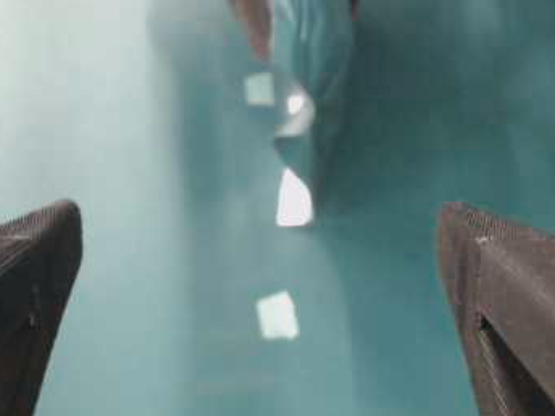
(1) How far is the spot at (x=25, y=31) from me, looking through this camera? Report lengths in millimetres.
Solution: around 254 millimetres
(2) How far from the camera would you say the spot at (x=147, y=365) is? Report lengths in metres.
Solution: around 0.227 metres
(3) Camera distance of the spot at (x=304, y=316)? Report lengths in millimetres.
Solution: around 229 millimetres
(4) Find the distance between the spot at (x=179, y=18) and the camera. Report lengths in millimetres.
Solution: around 254 millimetres
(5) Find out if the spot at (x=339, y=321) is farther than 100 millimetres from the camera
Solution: yes
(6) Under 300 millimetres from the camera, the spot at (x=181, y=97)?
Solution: yes
